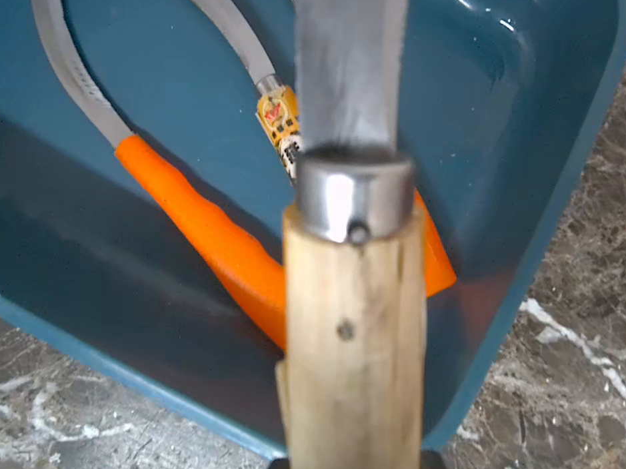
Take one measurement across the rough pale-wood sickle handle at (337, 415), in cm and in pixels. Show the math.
Real size ≈ 2.1 cm
Edge pixels: (282, 414), (421, 419)
Apparent size = √((421 - 282)² + (419 - 414)²) = 139 px
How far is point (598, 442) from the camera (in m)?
0.246
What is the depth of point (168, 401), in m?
0.173
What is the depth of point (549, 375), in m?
0.247
